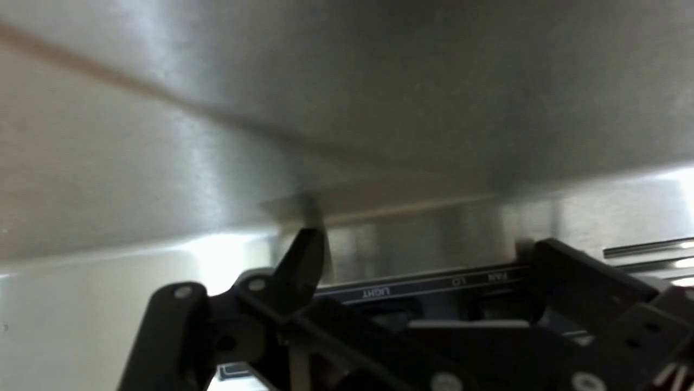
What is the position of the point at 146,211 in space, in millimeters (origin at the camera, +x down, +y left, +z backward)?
(5, 69, -136)

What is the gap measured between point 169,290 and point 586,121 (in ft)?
0.41

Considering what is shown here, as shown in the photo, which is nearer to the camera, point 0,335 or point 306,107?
point 306,107

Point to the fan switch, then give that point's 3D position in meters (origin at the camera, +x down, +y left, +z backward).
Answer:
[504,307], at (0.041, -0.057, -0.146)

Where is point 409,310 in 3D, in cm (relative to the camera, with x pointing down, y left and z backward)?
(4.4, -2.3, -15.1)

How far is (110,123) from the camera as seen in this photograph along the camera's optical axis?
9.3 cm

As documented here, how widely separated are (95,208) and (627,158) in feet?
0.59

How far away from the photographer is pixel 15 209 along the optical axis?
0.414 feet

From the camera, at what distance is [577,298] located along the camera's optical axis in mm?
129

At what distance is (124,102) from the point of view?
0.287 ft

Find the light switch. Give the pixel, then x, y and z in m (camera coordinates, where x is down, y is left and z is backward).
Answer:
(391,310), at (0.044, -0.016, -0.152)

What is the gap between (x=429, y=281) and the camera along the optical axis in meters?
0.15

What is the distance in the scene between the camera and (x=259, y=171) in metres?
0.12

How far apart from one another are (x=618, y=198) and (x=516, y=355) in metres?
0.09

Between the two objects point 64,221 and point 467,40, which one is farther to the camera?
point 64,221

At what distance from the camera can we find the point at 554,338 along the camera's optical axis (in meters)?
0.09

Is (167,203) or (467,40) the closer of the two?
(467,40)

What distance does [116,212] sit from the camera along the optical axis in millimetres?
134

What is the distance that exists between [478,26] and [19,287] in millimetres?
199
